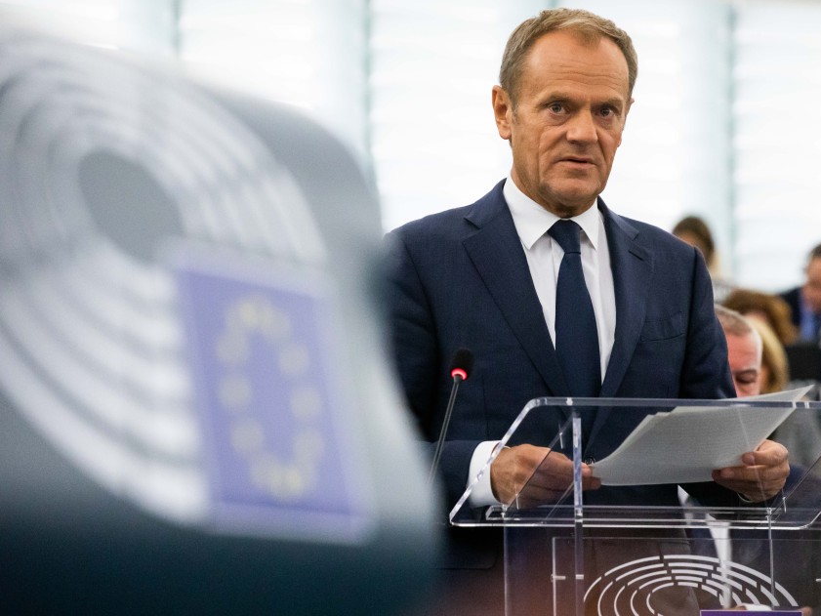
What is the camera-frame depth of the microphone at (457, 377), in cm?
325.6
